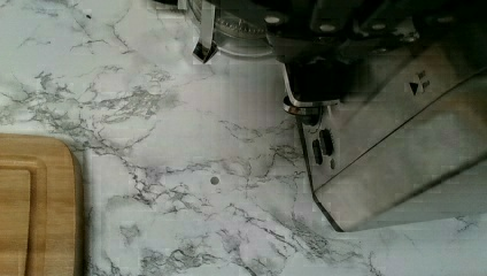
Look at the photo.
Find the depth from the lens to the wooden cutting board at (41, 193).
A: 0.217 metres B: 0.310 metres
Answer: A
